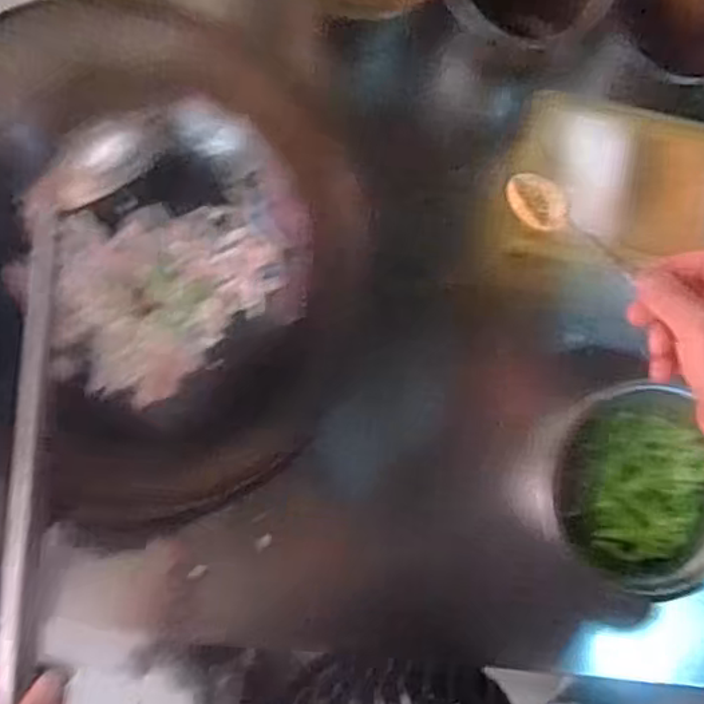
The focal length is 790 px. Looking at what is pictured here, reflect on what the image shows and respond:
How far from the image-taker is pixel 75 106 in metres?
0.66

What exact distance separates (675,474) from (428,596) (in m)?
0.27

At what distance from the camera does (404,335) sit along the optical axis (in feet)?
2.29

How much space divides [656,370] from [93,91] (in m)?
0.49

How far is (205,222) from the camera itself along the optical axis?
0.66 m

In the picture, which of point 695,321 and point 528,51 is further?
point 528,51

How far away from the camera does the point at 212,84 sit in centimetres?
70.7

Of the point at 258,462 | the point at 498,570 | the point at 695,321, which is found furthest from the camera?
the point at 498,570

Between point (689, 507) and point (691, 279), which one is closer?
point (691, 279)

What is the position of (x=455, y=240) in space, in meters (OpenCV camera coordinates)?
(0.094, -0.097, 0.694)

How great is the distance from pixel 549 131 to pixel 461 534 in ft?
1.24

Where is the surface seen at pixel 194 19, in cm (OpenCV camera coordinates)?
(-12.5, -27.2, 68.4)

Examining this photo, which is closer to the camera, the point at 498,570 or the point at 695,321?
the point at 695,321

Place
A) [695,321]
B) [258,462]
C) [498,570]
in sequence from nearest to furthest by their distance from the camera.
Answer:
[695,321], [258,462], [498,570]

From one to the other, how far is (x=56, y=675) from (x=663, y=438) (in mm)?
469

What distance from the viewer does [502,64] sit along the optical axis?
662 mm

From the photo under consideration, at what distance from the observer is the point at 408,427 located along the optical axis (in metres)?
0.71

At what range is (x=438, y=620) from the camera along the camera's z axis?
2.450ft

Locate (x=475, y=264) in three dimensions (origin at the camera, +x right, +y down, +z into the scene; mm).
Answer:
(113, -76, 697)

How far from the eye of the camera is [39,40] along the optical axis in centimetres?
62.2

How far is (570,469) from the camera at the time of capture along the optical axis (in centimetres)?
60.2

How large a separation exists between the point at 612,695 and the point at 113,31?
115.6 cm

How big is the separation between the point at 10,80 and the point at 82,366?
21.6cm
